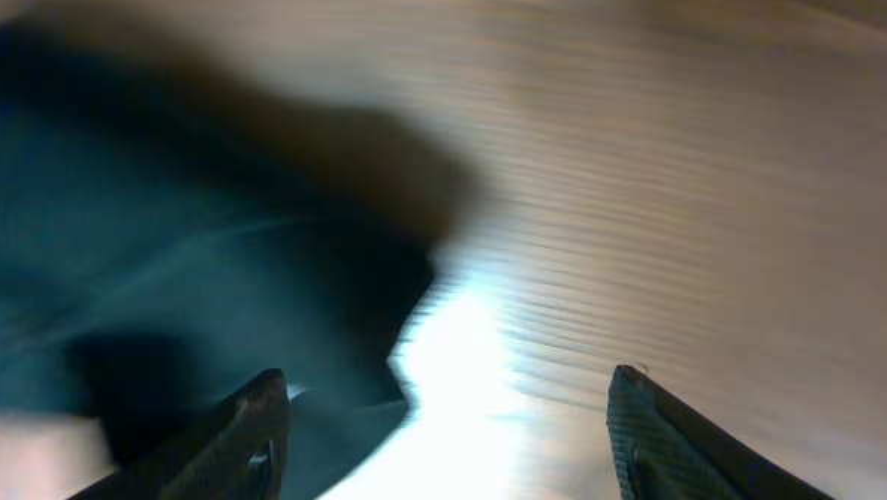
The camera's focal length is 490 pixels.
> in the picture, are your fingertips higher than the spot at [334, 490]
Yes.
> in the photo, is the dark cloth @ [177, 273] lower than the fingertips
No.
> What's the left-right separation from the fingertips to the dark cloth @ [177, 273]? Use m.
0.101 m left.
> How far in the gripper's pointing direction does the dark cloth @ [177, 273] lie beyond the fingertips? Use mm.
86 mm.
